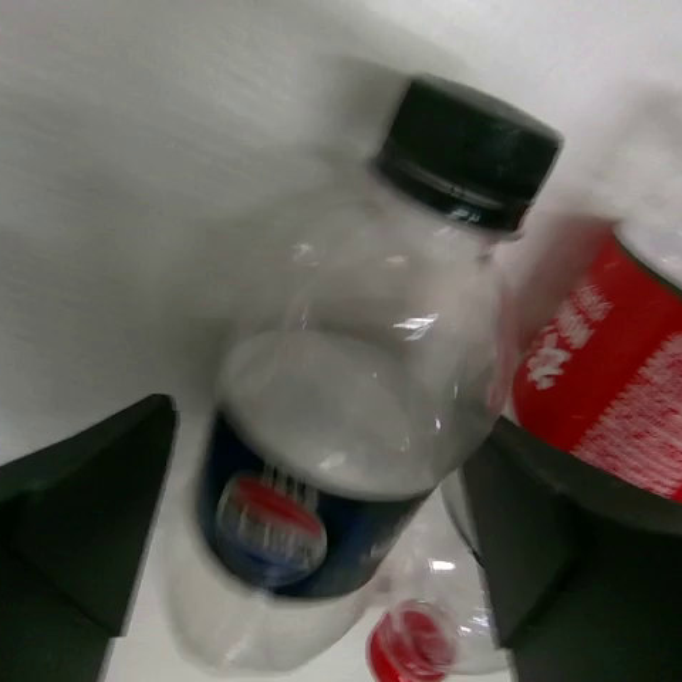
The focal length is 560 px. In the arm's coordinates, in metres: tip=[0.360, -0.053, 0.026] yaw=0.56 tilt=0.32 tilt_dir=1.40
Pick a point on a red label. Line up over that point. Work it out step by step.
Red label: at (634, 382)
Where the gripper would land: (311, 409)
Gap right in the image: about 0.066 m
Gap up in the image: about 0.023 m
Image right, in the arm's axes = (cos(yaw), sin(yaw)) = (cos(0.56), sin(0.56)) = (0.847, 0.531)
Image up, in the arm's axes = (-sin(yaw), cos(yaw)) = (-0.531, 0.847)
Move = gap right * image right + gap up * image up = 0.066 * (0.847, 0.531) + 0.023 * (-0.531, 0.847) = (0.044, 0.055) m
New position = tip + move = (0.360, -0.053) + (0.044, 0.055) = (0.404, 0.002) m
Distance to move = sqrt(0.044^2 + 0.055^2) = 0.070 m
Lined up before moving (within 0.02 m)? 0.070 >= 0.02, so no
